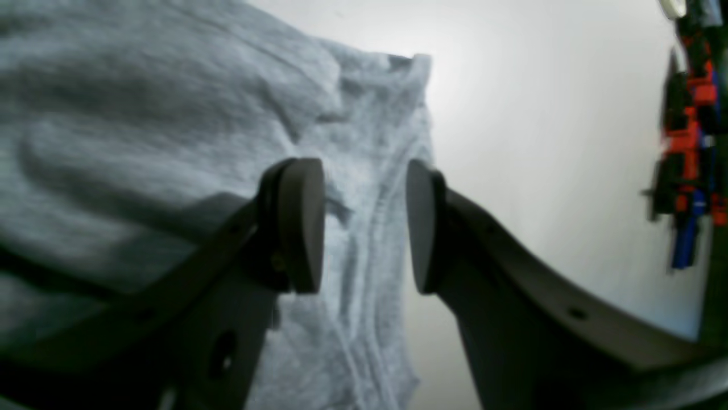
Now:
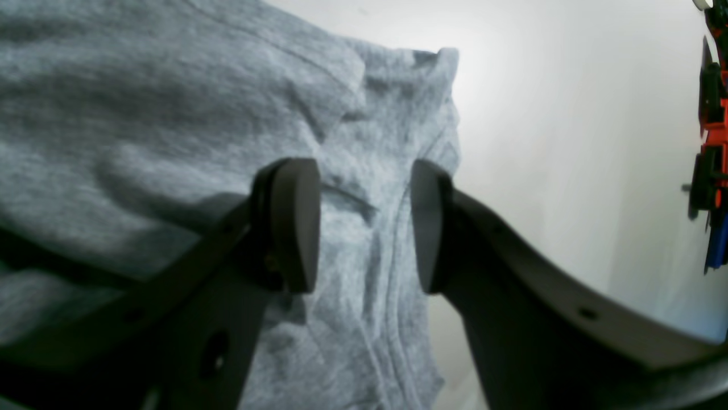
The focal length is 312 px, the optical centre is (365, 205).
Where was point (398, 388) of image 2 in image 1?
[375, 388]
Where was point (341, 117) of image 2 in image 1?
[316, 118]
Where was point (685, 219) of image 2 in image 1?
[645, 222]
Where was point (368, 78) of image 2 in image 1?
[343, 80]
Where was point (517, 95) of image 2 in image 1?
[491, 100]
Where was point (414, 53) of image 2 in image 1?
[389, 57]
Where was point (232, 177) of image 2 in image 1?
[204, 176]
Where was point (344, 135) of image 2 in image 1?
[319, 137]
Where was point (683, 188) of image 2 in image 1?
[643, 193]
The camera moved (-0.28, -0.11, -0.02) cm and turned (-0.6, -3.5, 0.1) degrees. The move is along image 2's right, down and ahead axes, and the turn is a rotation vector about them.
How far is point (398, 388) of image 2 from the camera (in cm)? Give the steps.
Match in image 1: (375, 388)
Lens distortion: small
With the camera's turn undone = (375, 388) rotated by (0.6, 3.5, -0.1) degrees = (394, 384)
Disparity in x = 394 - 398 = -4 px, too small to triangulate
Estimated depth ≈ 17.0 cm
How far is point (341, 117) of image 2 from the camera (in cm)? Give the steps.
Match in image 1: (316, 118)
Lens distortion: small
With the camera's turn undone = (316, 118) rotated by (0.6, 3.5, -0.1) degrees = (335, 115)
Disparity in x = 335 - 341 = -6 px, too small to triangulate
Estimated depth ≈ 14.7 cm
